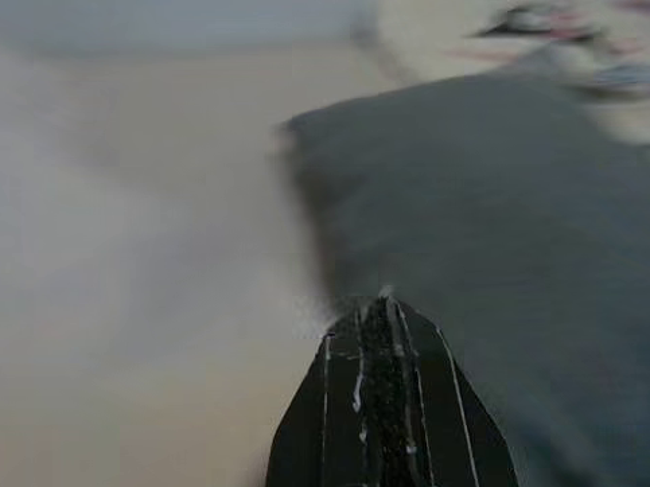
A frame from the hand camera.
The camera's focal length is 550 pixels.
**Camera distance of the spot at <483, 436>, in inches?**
2.8 inches

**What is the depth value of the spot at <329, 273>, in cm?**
42.2 centimetres

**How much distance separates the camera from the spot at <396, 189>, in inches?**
14.9 inches

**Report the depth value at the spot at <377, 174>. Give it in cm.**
39.6 centimetres

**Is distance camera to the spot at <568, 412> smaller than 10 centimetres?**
No

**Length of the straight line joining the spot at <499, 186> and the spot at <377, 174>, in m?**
0.087 metres

